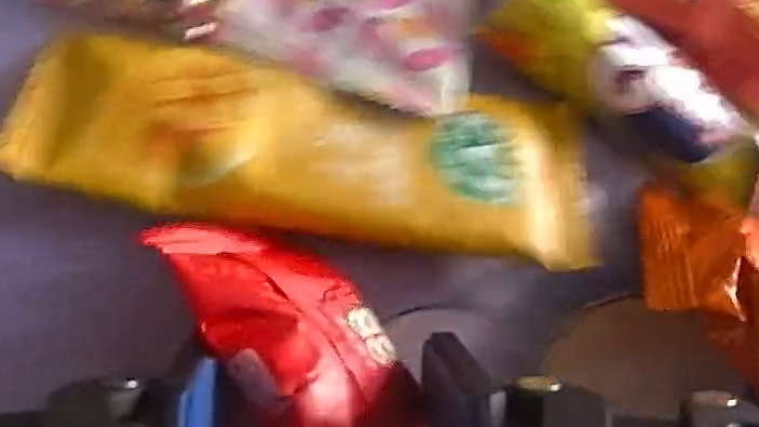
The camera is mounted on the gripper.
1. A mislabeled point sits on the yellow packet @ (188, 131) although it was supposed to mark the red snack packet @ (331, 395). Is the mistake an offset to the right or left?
left
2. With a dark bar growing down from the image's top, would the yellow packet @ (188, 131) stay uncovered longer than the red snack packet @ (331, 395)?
no
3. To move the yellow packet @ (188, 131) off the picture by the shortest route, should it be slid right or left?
left
